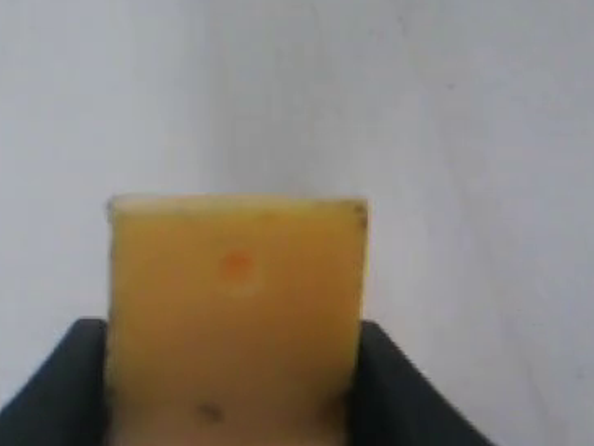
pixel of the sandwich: not in frame
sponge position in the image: <233, 347>
